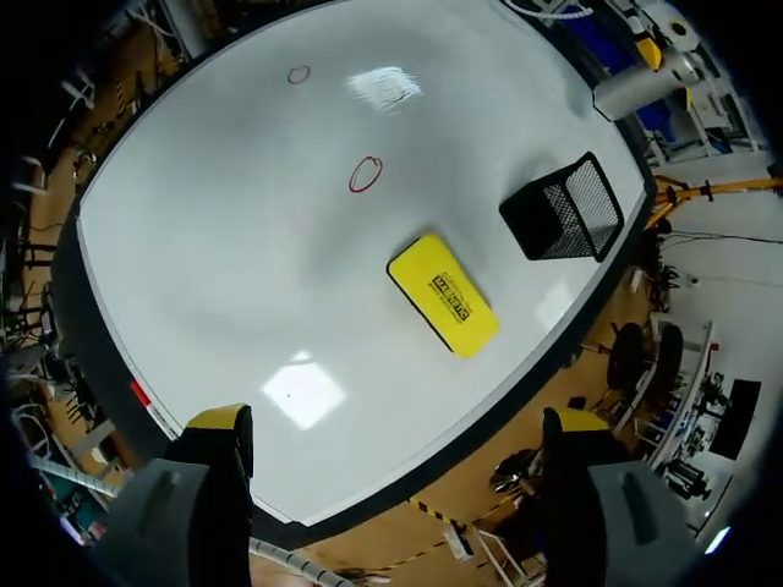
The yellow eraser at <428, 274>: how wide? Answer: approximately 5.0cm
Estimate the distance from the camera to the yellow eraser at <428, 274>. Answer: approximately 20.7cm
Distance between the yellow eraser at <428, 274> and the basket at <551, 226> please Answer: approximately 16.4cm
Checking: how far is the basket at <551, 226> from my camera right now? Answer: approximately 24.5cm
